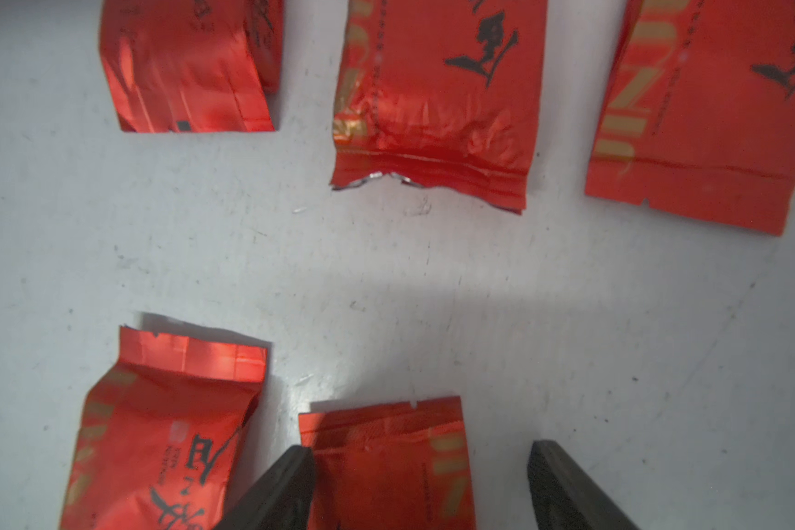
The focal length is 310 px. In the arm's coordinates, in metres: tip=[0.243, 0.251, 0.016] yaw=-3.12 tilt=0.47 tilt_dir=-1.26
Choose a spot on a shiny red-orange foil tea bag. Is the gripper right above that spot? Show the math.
Shiny red-orange foil tea bag: at (386, 477)
Spot straight below the gripper: (394, 450)
Offset right in the image ≈ -0.002 m
Offset up in the image ≈ -0.003 m
Image right, in the arm's axes = (cos(yaw), sin(yaw)) = (cos(-3.12), sin(-3.12)) = (-1.000, -0.022)
Image up, in the arm's axes = (-sin(yaw), cos(yaw)) = (0.022, -1.000)
Move = offset right × image right + offset up × image up = -0.002 × (-1.000, -0.022) + (-0.003) × (0.022, -1.000) = (0.002, 0.003) m
New position = tip + move = (0.243, 0.251) + (0.002, 0.003) = (0.245, 0.254) m
Length of the move = √(0.002² + 0.003²) = 0.004 m
Lined up (within 0.02 m)? 0.004 < 0.02, so yes
